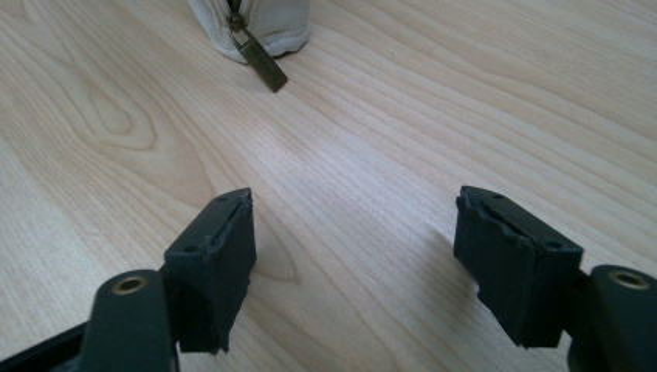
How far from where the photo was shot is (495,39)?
160mm

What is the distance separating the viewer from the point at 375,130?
0.13 meters

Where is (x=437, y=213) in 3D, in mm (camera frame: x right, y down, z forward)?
(37, 9, 112)

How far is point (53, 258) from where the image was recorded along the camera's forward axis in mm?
104

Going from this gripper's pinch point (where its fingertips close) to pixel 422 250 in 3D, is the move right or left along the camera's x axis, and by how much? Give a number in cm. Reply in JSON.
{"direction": "right", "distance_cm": 2.1}

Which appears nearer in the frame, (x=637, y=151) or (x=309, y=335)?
(x=309, y=335)

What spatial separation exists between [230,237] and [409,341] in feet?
0.19

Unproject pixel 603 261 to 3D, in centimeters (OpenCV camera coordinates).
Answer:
(8.6, 2.3, 10.4)

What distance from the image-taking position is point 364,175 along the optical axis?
0.394ft

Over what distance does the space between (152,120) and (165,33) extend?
2.23 inches

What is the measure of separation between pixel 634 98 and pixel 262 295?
168 mm

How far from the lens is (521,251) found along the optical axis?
0.218ft

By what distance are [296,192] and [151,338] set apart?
0.07 meters

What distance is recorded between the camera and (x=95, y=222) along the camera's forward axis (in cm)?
11.0

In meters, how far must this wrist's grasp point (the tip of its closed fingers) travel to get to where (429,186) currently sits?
0.03

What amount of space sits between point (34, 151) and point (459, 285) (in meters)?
0.16

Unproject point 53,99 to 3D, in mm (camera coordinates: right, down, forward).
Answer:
(-114, -36, 139)

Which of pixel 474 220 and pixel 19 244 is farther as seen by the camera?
pixel 19 244

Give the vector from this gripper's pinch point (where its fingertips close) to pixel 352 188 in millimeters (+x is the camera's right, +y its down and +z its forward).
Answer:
(0, -8, 5)

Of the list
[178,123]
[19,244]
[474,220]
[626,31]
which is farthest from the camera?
[626,31]

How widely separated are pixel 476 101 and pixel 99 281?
0.493 feet

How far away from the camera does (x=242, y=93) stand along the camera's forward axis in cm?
14.1

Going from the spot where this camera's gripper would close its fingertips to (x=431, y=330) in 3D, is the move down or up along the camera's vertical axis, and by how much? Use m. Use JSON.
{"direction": "down", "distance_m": 0.032}

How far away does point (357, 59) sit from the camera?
0.499 feet

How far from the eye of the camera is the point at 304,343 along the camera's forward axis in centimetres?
9.2

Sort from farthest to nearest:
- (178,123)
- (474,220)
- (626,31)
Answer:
(626,31) → (178,123) → (474,220)

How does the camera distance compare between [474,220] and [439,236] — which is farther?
[439,236]
